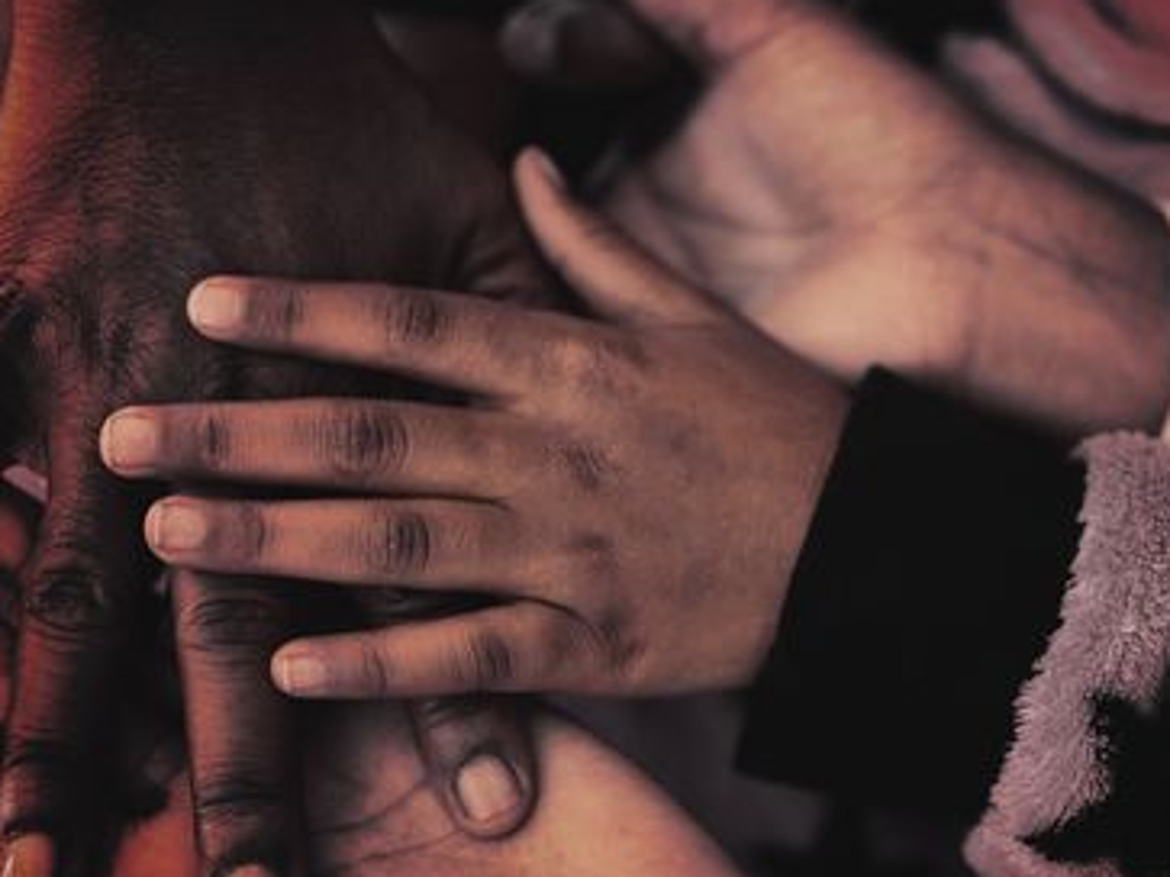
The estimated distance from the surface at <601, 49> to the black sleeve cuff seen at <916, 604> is 145 mm.
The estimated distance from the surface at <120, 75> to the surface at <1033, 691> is 202 mm.
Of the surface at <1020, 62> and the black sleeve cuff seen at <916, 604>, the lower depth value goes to the black sleeve cuff seen at <916, 604>.
